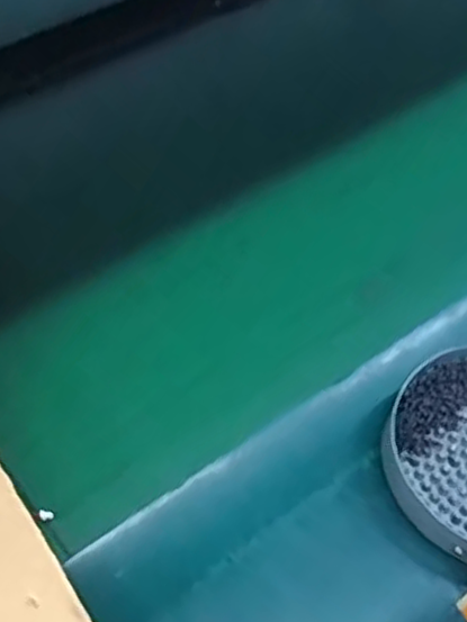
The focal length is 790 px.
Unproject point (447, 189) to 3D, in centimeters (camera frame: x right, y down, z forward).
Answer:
(13.6, -7.3, 53.3)

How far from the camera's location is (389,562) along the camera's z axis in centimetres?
35.0

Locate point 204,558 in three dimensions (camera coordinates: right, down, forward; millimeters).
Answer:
(-13, 109, 337)

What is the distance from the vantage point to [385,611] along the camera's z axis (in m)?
0.34

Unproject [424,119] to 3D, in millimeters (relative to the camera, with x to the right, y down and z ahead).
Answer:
(124, -119, 549)

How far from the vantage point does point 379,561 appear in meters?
0.35

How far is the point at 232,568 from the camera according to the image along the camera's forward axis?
0.34 m

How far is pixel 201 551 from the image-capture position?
1.113ft

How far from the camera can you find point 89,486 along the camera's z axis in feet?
1.26

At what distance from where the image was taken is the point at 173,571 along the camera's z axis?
1.084 ft

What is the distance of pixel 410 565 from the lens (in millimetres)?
350

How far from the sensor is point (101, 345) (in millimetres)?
436
